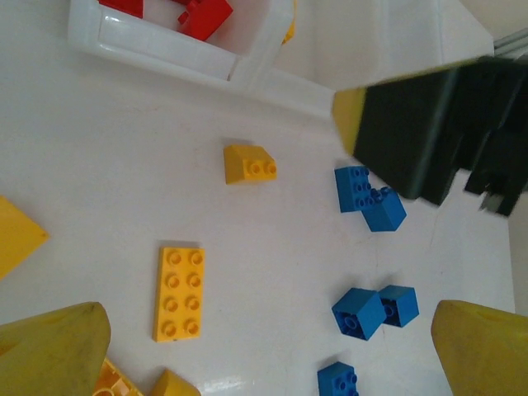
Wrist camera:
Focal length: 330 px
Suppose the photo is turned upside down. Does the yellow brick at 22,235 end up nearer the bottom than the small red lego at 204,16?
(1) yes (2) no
2

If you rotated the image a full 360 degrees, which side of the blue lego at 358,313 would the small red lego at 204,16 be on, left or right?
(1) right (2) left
2

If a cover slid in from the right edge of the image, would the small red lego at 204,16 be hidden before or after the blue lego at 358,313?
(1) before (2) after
2

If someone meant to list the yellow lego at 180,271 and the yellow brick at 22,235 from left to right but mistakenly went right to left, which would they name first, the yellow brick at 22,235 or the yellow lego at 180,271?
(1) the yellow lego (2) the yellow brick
1

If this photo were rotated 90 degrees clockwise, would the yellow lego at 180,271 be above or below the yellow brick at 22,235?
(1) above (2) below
2

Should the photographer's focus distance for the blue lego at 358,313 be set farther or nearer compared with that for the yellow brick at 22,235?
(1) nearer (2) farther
2

